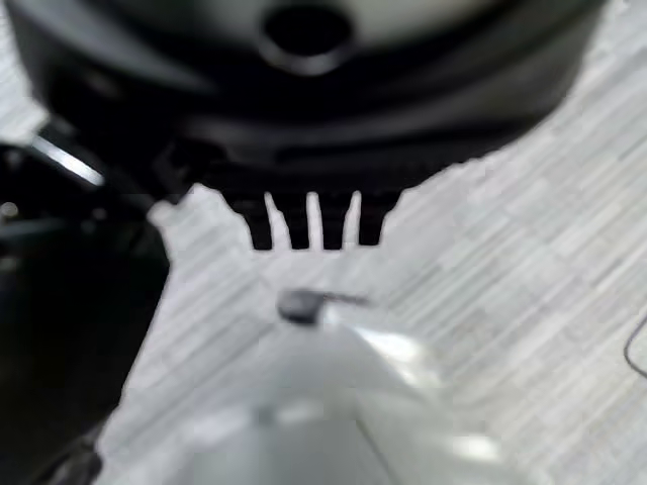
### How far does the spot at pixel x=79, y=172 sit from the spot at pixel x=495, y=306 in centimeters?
The distance is about 67.0 centimeters.

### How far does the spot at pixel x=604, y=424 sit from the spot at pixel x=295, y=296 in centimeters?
The distance is about 61.4 centimeters.

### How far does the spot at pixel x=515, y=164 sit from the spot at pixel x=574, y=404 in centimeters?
The distance is about 47.6 centimeters.

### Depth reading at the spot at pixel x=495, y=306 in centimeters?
Roughly 59.8 centimeters from the viewpoint.

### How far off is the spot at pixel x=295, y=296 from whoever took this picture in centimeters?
61.5 centimeters from the camera.

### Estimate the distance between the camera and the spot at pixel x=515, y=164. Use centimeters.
Around 64.3 centimeters.

